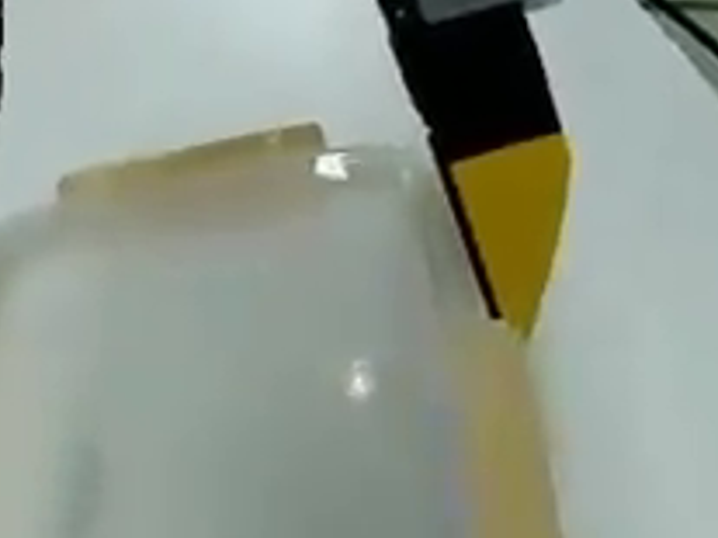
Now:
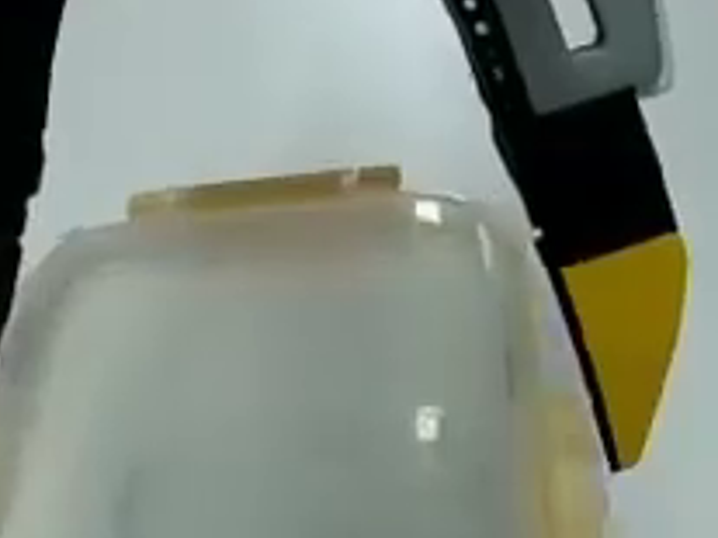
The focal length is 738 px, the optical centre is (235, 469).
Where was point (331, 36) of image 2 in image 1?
[121, 146]
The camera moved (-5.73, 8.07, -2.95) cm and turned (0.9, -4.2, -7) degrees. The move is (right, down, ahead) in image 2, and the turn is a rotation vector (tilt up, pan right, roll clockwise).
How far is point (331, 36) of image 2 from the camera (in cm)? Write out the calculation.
Match in image 1: (121, 146)
Lens distortion: too large to triangulate
Depth by eye ~ 31.6 cm
